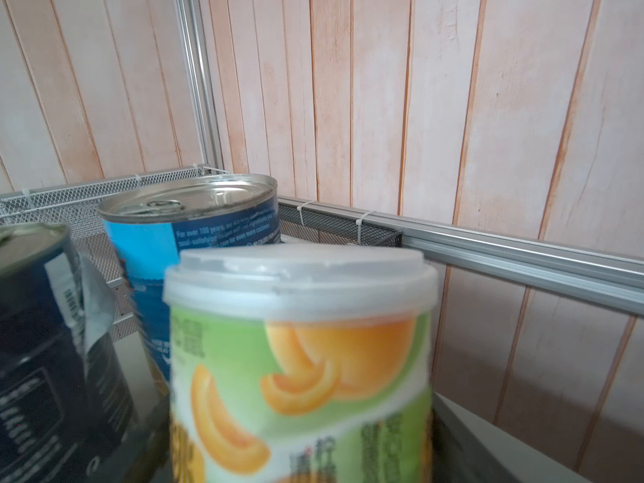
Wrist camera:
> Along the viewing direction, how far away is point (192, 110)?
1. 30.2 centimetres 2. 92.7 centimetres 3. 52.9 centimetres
3
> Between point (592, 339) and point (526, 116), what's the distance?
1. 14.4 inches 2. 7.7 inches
2
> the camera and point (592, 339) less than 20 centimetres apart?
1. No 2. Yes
1
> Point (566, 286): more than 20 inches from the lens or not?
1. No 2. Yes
1
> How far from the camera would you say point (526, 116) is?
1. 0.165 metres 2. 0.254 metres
2
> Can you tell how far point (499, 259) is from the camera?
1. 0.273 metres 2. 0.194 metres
1
